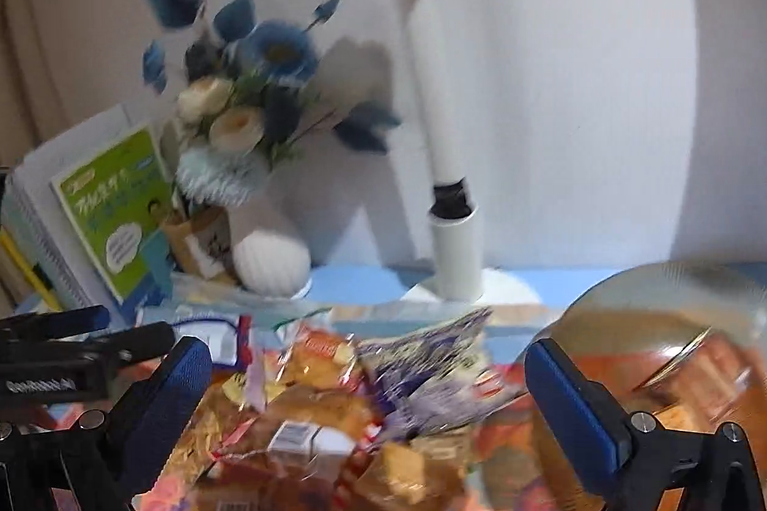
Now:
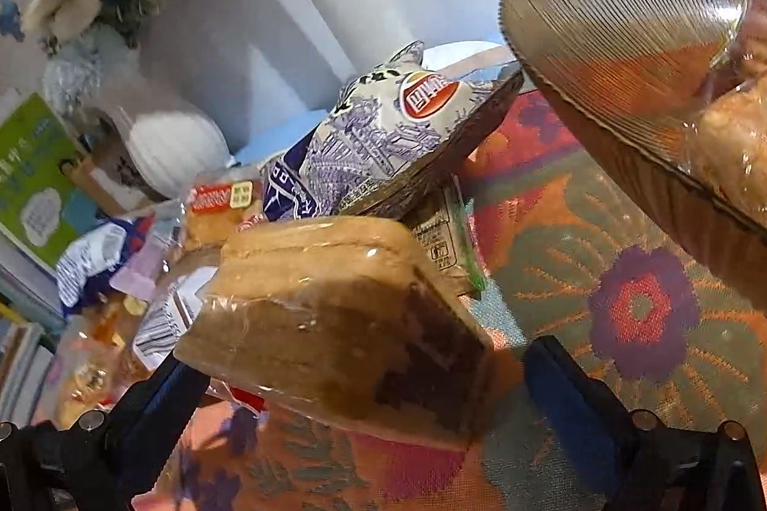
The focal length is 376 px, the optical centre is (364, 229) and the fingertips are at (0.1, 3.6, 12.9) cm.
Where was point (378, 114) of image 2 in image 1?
[463, 388]
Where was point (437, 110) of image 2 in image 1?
[490, 397]
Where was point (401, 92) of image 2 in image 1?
[479, 382]
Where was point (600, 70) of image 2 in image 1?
[583, 359]
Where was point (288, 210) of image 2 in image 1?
[396, 409]
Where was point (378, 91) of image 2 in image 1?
[467, 376]
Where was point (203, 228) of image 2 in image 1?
[309, 366]
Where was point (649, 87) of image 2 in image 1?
[604, 377]
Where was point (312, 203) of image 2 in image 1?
[413, 414]
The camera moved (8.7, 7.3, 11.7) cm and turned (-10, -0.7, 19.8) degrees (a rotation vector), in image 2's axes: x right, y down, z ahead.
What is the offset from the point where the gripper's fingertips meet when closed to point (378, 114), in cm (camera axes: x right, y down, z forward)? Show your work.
In image 1: (463, 388)
Lens distortion: too large to triangulate
Depth by eye ≈ 11.8 cm
Right of the camera = (x - centre x) × depth / focal length = (378 - 364) × 11.8 / 376 = 0.4 cm
Down from the camera = (y - centre y) × depth / focal length = (114 - 229) × 11.8 / 376 = -3.6 cm
Offset = (right, down, depth) - fingertips = (0.4, -3.6, 11.8) - (0.1, 3.6, 12.9) = (0.3, -7.2, -1.1) cm
Between the fingers? no
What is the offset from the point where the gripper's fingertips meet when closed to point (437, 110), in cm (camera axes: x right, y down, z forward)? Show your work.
In image 1: (490, 397)
Lens distortion: too large to triangulate
Depth by eye ≈ 11.2 cm
Right of the camera ≈ 2.3 cm
Down from the camera ≈ -3.7 cm
Offset = (right, down, depth) - fingertips = (2.3, -3.7, 11.2) - (0.1, 3.6, 12.9) = (2.2, -7.3, -1.7) cm
Between the fingers? no
